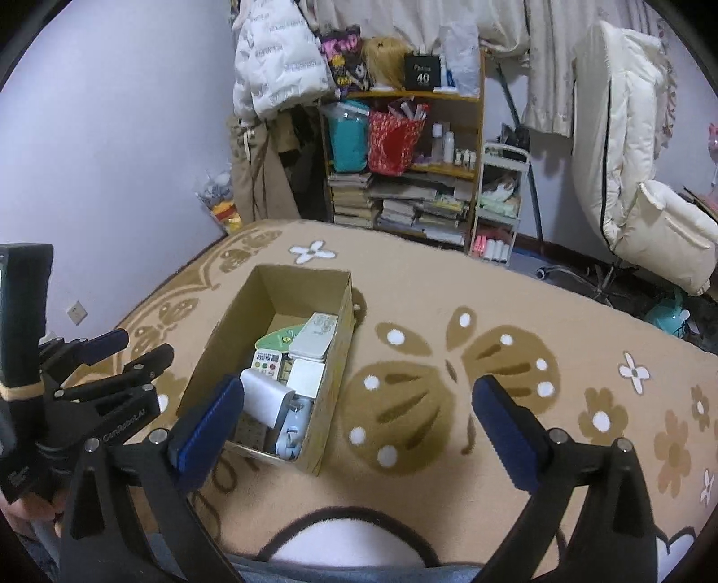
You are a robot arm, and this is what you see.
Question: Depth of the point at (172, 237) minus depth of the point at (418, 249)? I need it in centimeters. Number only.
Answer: 54.6

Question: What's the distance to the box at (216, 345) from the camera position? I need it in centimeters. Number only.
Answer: 29.6

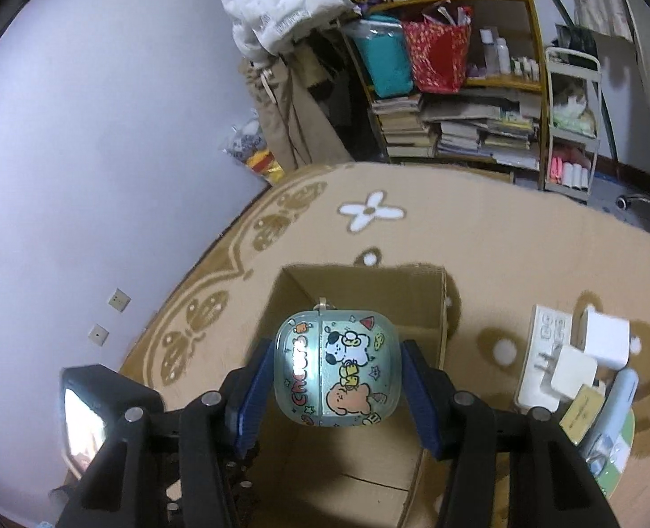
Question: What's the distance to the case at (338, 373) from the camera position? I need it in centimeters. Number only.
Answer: 10.5

